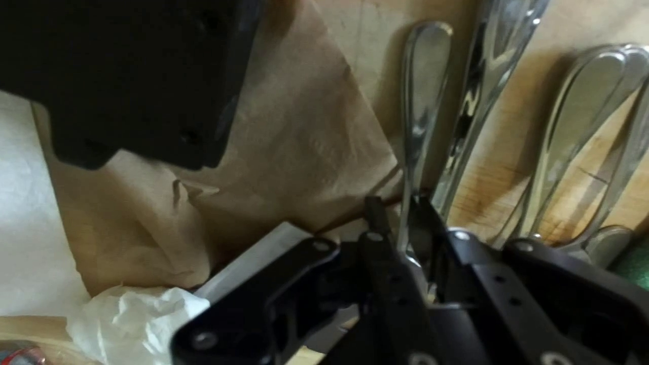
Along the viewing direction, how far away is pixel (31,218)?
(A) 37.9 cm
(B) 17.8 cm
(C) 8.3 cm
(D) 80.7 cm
B

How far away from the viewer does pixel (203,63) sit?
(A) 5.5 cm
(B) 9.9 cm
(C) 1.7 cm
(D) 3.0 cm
B

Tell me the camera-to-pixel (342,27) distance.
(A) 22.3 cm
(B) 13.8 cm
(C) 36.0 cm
B

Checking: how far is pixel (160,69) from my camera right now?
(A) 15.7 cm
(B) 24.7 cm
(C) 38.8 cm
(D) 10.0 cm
D

